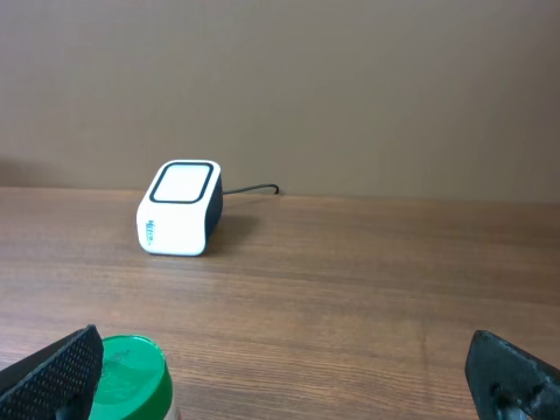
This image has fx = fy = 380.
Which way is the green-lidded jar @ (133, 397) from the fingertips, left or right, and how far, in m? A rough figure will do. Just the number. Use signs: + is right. -0.08
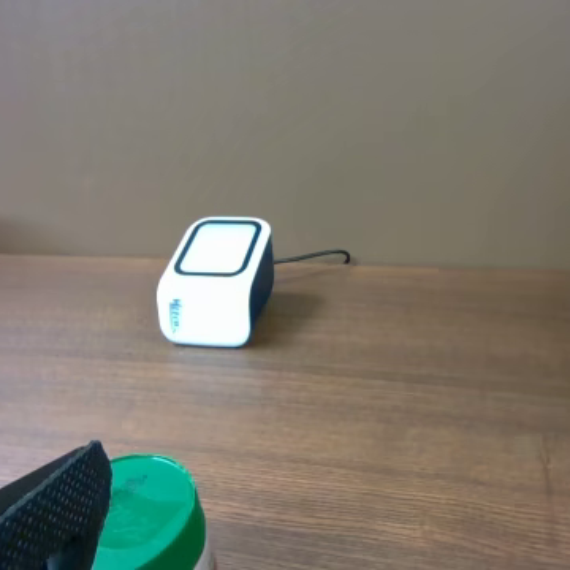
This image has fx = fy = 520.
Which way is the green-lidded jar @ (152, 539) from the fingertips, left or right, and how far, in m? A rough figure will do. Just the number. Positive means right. -0.08
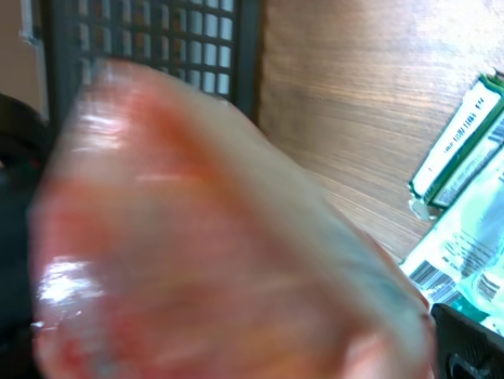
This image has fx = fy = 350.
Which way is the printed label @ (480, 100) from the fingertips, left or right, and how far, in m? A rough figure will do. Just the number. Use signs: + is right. 0.13
